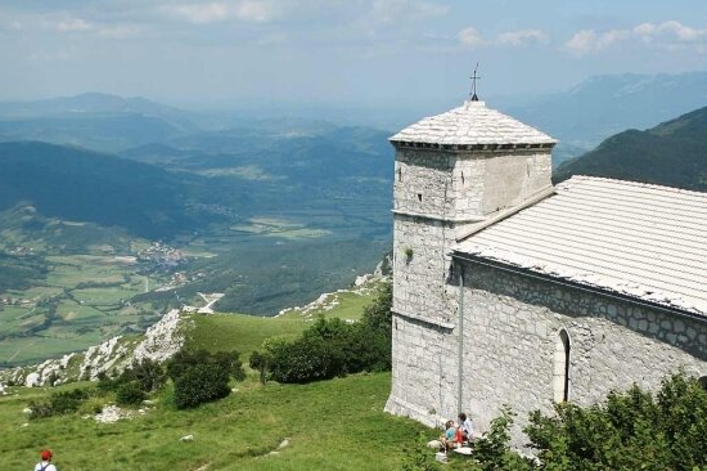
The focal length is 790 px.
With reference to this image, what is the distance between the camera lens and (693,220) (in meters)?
20.3

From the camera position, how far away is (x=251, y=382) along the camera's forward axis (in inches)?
1549

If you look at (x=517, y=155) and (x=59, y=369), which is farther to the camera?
(x=59, y=369)

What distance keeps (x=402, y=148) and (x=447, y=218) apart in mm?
2789

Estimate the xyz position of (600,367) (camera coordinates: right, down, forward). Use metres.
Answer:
(6.28, 3.35, 19.51)

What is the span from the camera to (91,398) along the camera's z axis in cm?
3833

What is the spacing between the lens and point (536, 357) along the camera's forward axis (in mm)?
21437

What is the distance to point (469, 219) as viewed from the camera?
2408cm

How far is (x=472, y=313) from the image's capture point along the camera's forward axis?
2374 cm

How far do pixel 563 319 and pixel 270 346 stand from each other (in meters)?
24.3

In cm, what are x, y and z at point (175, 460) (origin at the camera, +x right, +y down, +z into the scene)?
(-547, 691, 2370)

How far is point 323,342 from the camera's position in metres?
38.9

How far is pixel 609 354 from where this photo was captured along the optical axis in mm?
19228

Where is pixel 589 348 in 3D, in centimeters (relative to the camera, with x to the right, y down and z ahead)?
(606, 290, 1983)

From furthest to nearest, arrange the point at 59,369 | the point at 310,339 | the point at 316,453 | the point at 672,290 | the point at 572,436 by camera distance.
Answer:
the point at 59,369, the point at 310,339, the point at 316,453, the point at 672,290, the point at 572,436

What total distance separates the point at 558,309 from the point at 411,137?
7.35 m

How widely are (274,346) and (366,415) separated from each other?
14518 millimetres

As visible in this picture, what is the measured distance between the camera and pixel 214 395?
1388 inches

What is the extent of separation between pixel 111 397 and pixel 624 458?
31.7m

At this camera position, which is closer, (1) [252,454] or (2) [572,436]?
(2) [572,436]

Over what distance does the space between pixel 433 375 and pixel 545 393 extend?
495 cm

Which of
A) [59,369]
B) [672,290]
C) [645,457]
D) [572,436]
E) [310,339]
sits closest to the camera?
[645,457]
